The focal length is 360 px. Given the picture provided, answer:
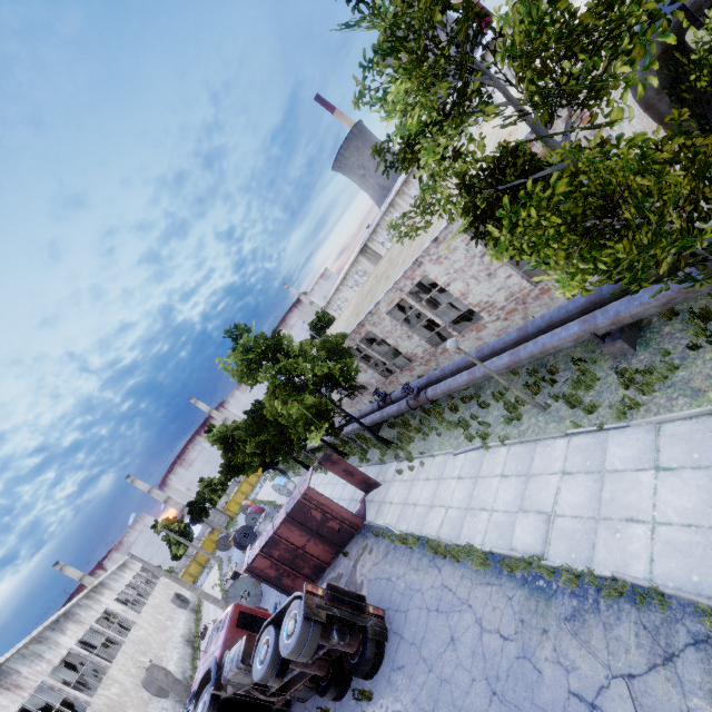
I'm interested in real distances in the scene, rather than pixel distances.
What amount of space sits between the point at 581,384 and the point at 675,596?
16.1 ft

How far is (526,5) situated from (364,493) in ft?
58.4

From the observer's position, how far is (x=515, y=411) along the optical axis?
1120cm

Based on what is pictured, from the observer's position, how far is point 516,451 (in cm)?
1012

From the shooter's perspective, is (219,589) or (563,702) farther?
(219,589)

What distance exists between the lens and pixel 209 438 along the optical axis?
4916cm

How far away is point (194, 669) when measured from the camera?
84.9 feet

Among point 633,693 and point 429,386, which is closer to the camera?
point 633,693

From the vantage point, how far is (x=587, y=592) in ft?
20.8

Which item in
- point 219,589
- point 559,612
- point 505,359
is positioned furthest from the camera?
point 219,589

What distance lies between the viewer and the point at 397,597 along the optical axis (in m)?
10.8

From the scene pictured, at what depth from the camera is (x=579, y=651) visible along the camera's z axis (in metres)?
5.87

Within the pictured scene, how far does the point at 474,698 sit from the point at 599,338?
8.15 metres

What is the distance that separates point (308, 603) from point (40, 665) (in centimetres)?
1943

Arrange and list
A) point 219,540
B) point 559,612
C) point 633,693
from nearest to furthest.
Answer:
point 633,693 → point 559,612 → point 219,540

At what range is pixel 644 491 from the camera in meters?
6.52

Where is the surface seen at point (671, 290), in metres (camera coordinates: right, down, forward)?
(6.32, -1.30, 7.14)

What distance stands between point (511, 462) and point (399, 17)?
9.90 metres

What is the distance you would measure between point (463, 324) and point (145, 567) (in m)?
49.3

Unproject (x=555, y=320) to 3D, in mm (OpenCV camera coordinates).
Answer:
(5754, -1010, 10258)

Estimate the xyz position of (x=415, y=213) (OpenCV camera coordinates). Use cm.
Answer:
(101, -242, 602)

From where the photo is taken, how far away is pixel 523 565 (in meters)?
7.50

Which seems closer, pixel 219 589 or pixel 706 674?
pixel 706 674
